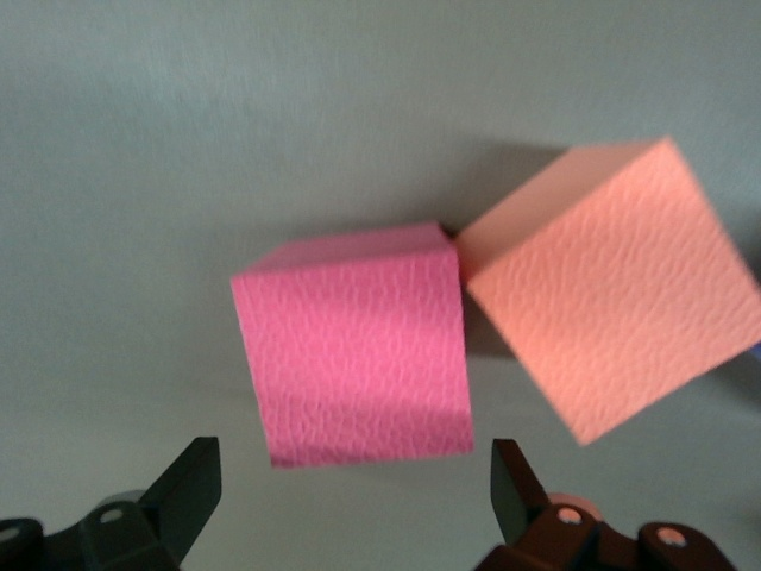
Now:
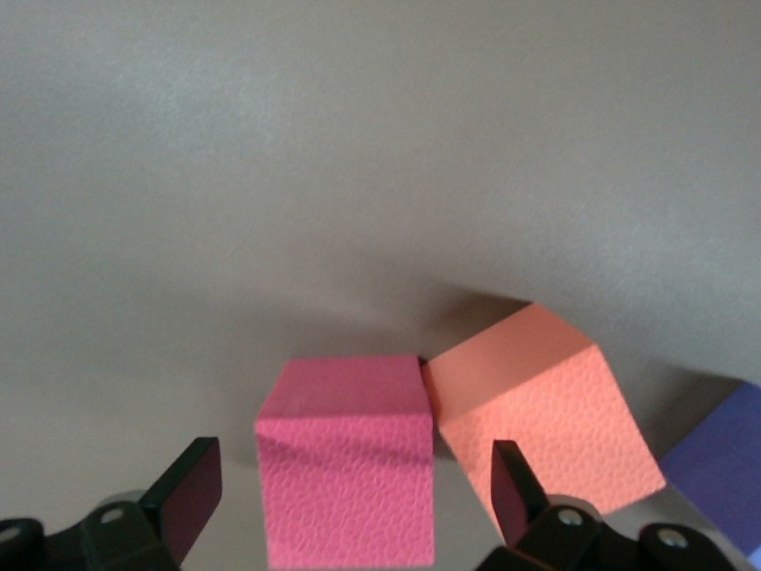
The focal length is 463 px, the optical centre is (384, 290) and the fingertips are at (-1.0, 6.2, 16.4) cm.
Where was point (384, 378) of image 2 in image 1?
[397, 238]
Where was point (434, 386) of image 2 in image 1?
[460, 247]
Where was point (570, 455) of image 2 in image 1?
[644, 300]
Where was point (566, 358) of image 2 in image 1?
[628, 164]
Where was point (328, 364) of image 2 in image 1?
[331, 238]
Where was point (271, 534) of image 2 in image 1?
[269, 425]
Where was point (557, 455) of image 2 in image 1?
[626, 302]
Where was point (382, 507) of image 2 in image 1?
[402, 381]
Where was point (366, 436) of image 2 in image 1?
[374, 287]
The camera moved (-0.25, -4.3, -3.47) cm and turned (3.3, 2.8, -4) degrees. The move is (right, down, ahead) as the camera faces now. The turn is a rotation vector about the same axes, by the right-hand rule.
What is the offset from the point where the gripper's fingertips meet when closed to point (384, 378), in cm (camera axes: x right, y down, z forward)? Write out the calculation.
Same point in image 1: (397, 238)
Lens distortion: small
With the camera's turn undone = (397, 238) rotated by (-3.3, -2.8, 4) degrees = (377, 265)
Disparity in y = 265 − 378 = -113 px
Pixels from centre = 265 − 290 = -25 px
Depth = (focal length × move down − pixels from centre × move ahead) / disparity = (463 × (-4.3) − (-25) × (-3.47)) / (-113) = (-1990.9 − 86.75) / (-113) = -2077.65 / (-113) = 18.4 cm
Right of the camera = (x − centre x) × depth / focal length = (384 − 384) × 18.4 / 463 = 0.0 cm
Down from the camera = (y − centre y) × depth / focal length = (378 − 290) × 18.4 / 463 = 3.5 cm
From the fingertips = (right, down, depth) − fingertips = (0.0, 3.5, 18.4) − (-1.0, 6.2, 16.4) = (1.0, -2.7, 2.0) cm
Between the fingers? no
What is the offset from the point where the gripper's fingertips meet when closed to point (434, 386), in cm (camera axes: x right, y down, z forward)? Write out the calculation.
Same point in image 1: (460, 247)
Lens distortion: small
With the camera's turn undone = (460, 247) rotated by (-3.3, -2.8, 4) degrees = (439, 279)
Disparity in y = 279 − 386 = -107 px
Pixels from centre = 279 − 290 = -11 px
Depth = (focal length × move down − pixels from centre × move ahead) / disparity = (463 × (-4.3) − (-11) × (-3.47)) / (-107) = (-1990.9 − 38.17) / (-107) = -2029.07 / (-107) = 19.0 cm
Right of the camera = (x − centre x) × depth / focal length = (434 − 384) × 19.0 / 463 = 2.1 cm
Down from the camera = (y − centre y) × depth / focal length = (386 − 290) × 19.0 / 463 = 3.9 cm
From the fingertips = (right, down, depth) − fingertips = (2.1, 3.9, 19.0) − (-1.0, 6.2, 16.4) = (3.1, -2.3, 2.6) cm
Between the fingers? no
